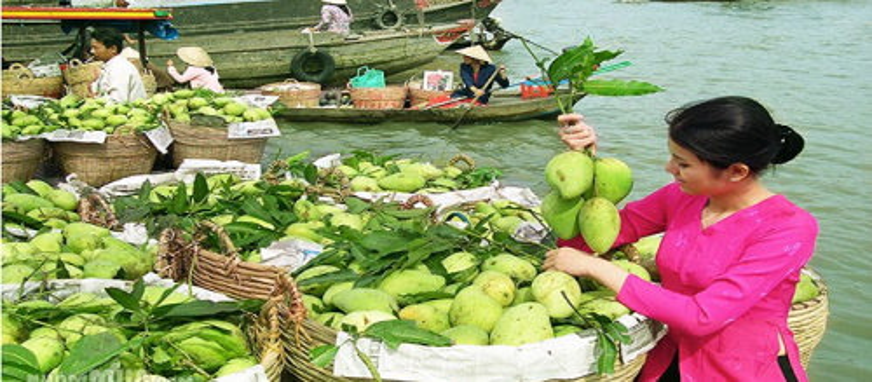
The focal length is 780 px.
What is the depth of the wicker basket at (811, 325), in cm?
227.3
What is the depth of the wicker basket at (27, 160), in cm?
405.9
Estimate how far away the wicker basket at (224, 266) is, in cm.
236.7
